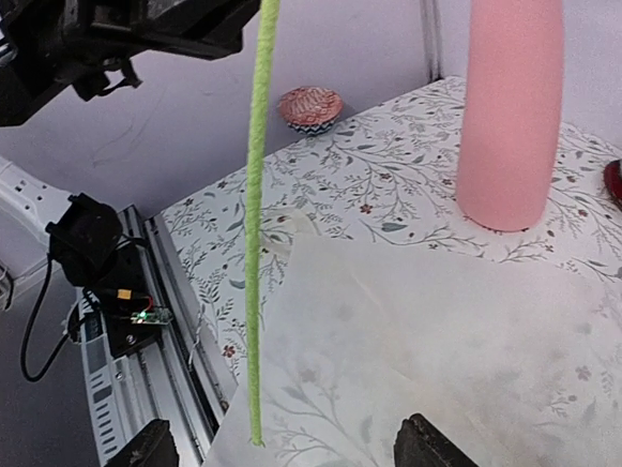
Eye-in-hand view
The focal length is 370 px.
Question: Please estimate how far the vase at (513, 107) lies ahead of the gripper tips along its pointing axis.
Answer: 24.4 centimetres.

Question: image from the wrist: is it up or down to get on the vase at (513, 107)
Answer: Up.

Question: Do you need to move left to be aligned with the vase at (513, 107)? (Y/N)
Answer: N.

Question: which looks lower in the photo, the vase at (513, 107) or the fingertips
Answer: The fingertips.

